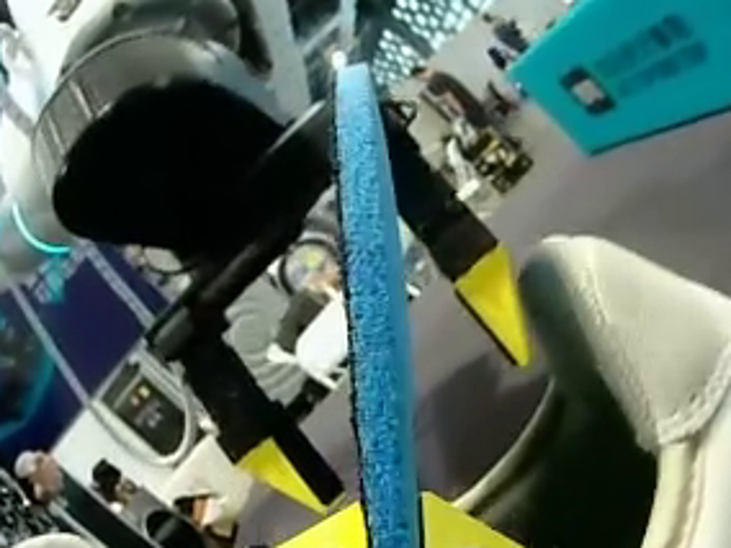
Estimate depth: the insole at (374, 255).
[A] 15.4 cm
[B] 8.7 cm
[B] 8.7 cm
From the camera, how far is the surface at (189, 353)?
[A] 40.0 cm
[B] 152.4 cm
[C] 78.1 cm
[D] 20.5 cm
[D] 20.5 cm
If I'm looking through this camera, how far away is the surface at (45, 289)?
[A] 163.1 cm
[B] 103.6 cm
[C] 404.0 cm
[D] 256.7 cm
[A] 163.1 cm
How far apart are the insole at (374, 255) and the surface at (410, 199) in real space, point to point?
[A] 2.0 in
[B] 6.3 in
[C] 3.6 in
[C] 3.6 in
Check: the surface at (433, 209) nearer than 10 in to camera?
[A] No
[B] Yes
[B] Yes
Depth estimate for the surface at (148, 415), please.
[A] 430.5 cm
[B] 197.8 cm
[A] 430.5 cm
